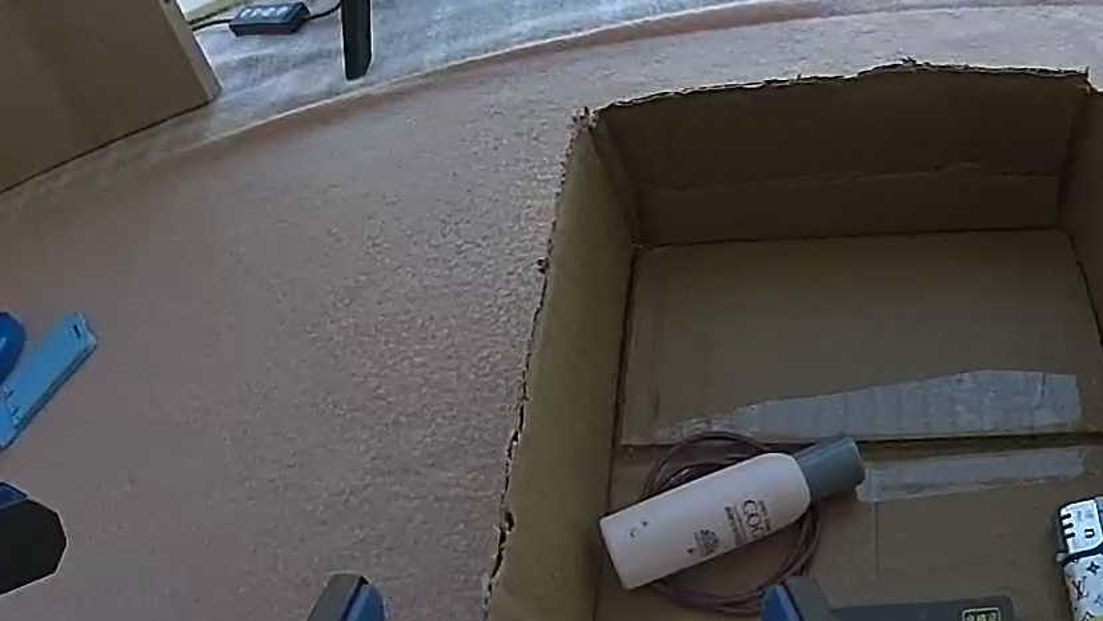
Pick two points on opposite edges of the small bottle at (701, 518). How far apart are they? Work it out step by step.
Physical size ≈ 7.2 cm
Opposite edges: (610, 555), (860, 456)
Size in the image = √((860 − 610)² + (555 − 456)²) = 269 px
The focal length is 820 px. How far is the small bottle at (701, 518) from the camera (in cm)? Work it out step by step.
Distance from the camera = focal length × physical size / size in the image = 820 × 7.2 / 269 = 21.9 cm
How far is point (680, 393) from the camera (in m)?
0.250
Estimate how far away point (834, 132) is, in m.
0.235
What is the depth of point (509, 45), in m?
0.390
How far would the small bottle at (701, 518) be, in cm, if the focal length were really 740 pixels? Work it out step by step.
Distance from the camera = focal length × physical size / size in the image = 740 × 7.2 / 269 = 19.8 cm
